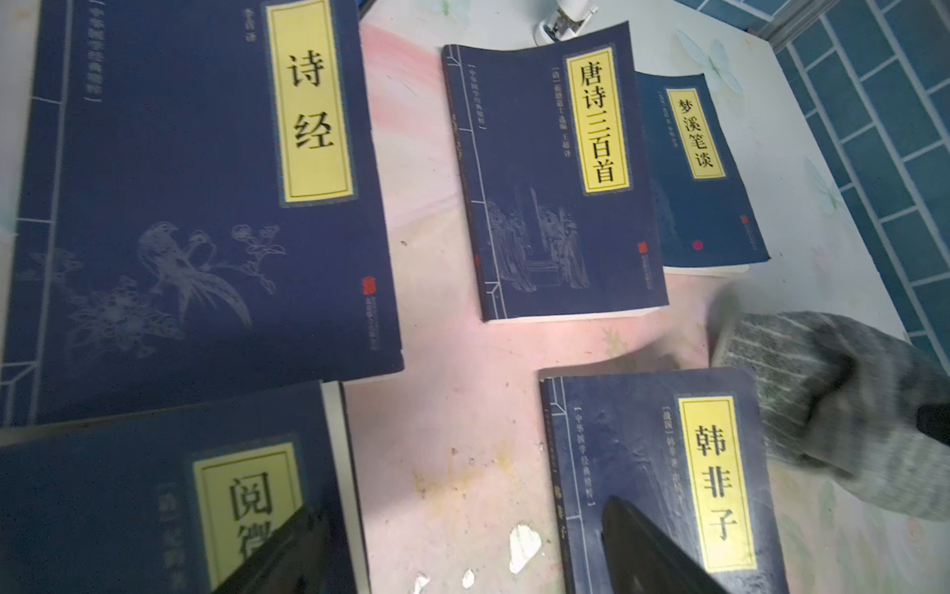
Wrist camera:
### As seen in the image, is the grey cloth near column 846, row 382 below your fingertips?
no

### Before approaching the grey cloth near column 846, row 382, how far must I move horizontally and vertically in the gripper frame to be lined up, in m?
right by 0.254 metres / down by 0.047 metres

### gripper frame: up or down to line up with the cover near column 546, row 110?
up

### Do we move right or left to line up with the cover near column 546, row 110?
right

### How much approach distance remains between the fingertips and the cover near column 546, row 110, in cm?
19.8 centimetres

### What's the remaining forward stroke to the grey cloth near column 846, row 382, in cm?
11.6 centimetres

